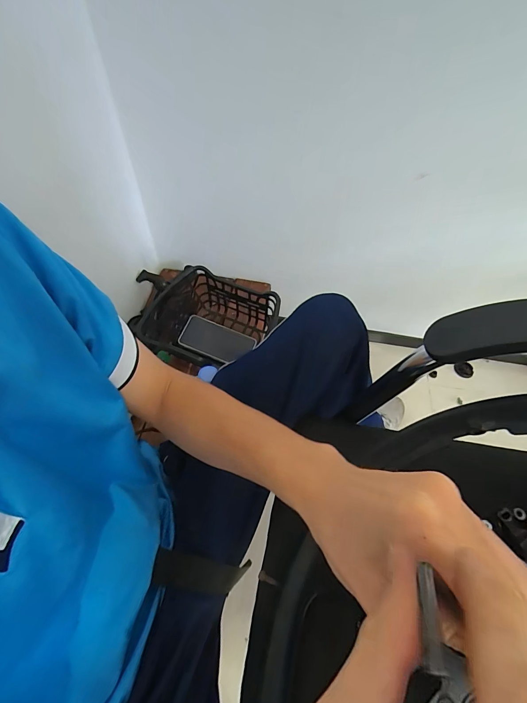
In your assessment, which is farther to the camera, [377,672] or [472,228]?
[472,228]

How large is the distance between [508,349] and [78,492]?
364mm

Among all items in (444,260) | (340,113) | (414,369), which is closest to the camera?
(340,113)

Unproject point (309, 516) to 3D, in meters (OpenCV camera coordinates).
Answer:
(0.029, 0.104, 0.206)

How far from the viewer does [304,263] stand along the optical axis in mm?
732

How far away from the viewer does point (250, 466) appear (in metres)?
0.257

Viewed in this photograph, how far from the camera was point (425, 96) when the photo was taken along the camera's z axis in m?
0.227

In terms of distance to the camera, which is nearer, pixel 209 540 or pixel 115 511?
pixel 115 511

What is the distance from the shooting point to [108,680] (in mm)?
284

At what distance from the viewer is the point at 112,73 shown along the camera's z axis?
54.2 cm

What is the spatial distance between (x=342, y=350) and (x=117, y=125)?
60.8 cm

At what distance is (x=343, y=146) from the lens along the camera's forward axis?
1.166 feet

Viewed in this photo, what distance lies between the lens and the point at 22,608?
219mm

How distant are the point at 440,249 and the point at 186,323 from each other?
0.555 meters

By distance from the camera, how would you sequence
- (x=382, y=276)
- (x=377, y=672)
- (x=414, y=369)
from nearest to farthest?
(x=377, y=672), (x=414, y=369), (x=382, y=276)

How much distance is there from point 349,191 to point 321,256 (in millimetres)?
237

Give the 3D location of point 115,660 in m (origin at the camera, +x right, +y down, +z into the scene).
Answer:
(-0.133, 0.276, 0.291)

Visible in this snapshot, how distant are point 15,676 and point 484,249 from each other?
0.831m

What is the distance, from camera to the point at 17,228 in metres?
0.225

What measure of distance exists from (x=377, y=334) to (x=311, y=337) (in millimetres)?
594

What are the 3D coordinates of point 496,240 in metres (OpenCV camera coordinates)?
(0.433, -0.206, 0.605)

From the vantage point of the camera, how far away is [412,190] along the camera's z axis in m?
0.444

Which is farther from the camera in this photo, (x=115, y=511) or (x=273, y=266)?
(x=273, y=266)
